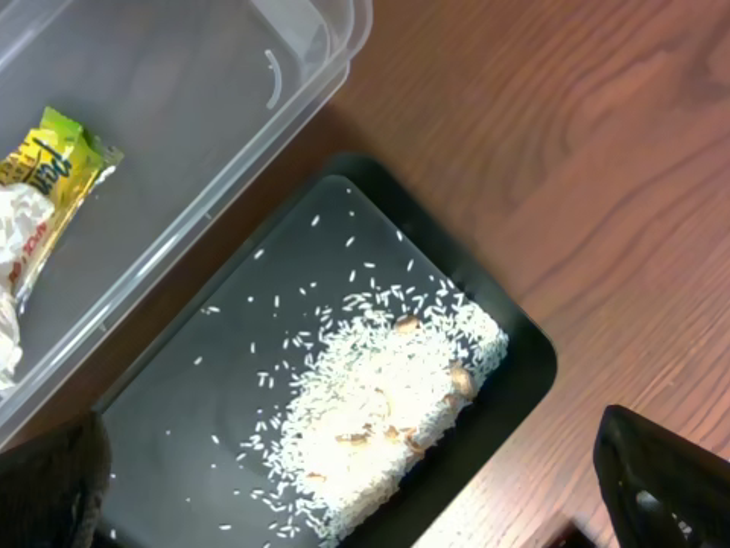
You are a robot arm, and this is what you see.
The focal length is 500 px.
At what distance from the camera does the black tray at <210, 382> appear?
Answer:
about 28.3 cm
Need depth of the bins at <347, 525> from the camera.
Answer:
about 31.5 cm
What's the range from the camera to pixel <274, 360>?
Answer:
about 29.0 cm
Distance of pixel <694, 370> from the lens?
Answer:
about 36.7 cm
